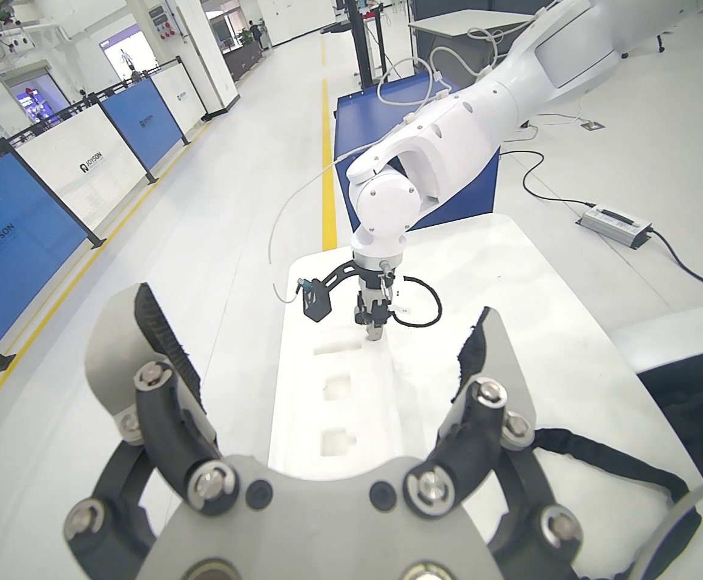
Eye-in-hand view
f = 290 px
Q: I need to know which of the block seen at (x=342, y=390) and pixel (x=118, y=176) is farther from the camera. Format: JSON
A: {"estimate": "pixel (x=118, y=176)"}
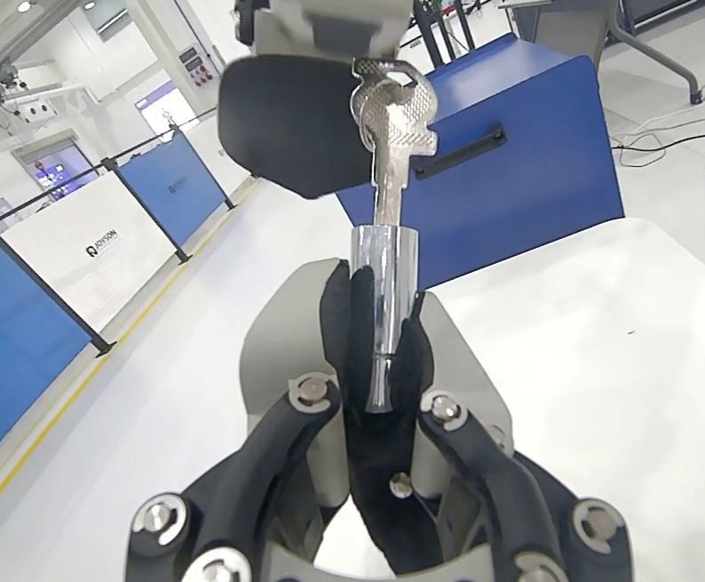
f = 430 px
Q: I need to know which of pixel (x=681, y=502) and the blue cabinet seen at (x=538, y=154) is farther from the camera. Format: JSON
A: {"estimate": "blue cabinet seen at (x=538, y=154)"}
